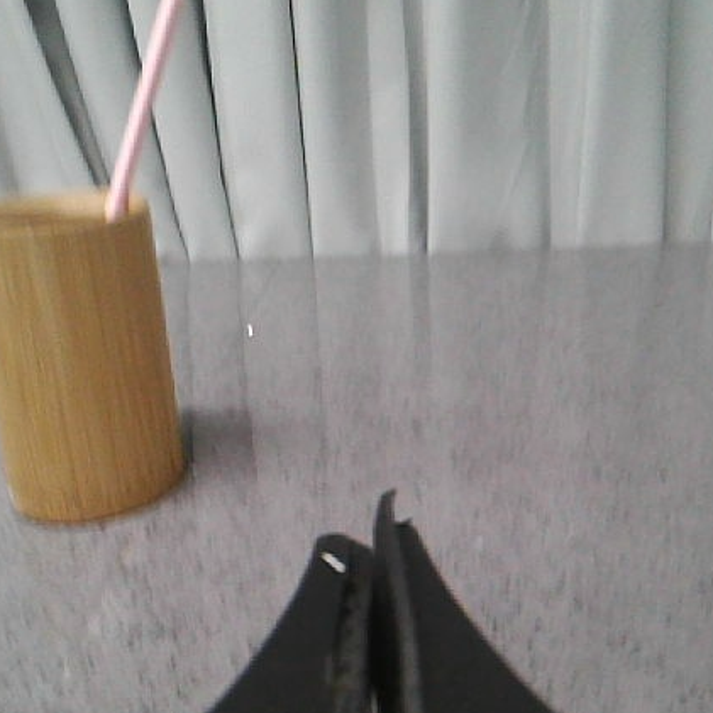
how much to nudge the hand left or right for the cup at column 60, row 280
12.1 centimetres to the left.
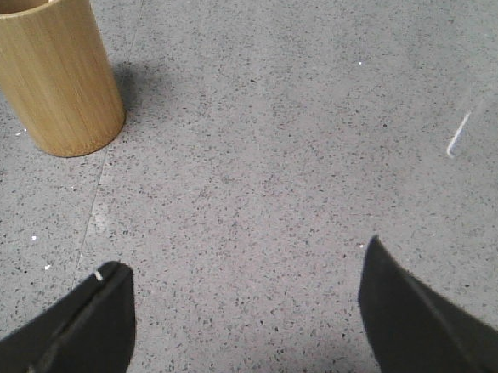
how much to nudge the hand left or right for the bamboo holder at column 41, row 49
12.7 centimetres to the left.
